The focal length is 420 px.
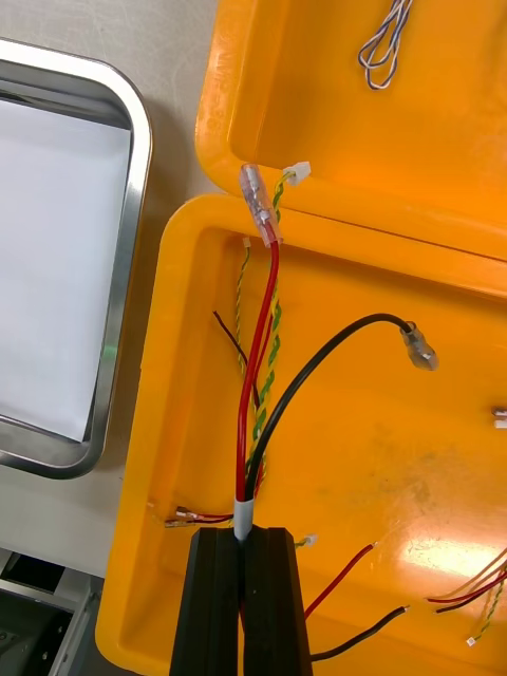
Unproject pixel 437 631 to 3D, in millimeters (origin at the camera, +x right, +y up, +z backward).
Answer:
(147, -223, -313)

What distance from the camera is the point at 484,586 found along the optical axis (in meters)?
0.30

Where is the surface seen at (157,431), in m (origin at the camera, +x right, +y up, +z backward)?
(-0.046, -0.050, -0.224)

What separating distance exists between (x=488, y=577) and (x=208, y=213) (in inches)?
12.46

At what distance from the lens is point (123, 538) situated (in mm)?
246

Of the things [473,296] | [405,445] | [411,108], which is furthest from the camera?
[405,445]

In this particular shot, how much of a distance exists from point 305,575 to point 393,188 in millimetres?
279

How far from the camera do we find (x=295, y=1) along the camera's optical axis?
0.22 metres

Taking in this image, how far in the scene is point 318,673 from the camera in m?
0.29

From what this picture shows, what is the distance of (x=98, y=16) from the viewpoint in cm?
23.6

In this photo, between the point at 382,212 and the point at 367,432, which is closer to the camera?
the point at 382,212

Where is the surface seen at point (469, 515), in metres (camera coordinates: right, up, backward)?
(0.155, -0.123, -0.285)

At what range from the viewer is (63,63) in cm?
21.4

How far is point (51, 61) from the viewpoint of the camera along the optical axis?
215 millimetres

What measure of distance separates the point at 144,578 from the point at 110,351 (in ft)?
0.55

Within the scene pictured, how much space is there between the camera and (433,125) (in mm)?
227

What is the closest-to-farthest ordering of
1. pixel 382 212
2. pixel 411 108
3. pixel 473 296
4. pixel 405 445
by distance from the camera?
pixel 382 212 < pixel 411 108 < pixel 473 296 < pixel 405 445

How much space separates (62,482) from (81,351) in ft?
0.37

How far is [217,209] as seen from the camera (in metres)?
0.19

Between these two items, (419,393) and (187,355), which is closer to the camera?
(187,355)

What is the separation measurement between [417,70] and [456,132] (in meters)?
0.04

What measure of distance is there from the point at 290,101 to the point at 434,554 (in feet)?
1.03

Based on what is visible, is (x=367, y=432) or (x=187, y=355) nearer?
(x=187, y=355)
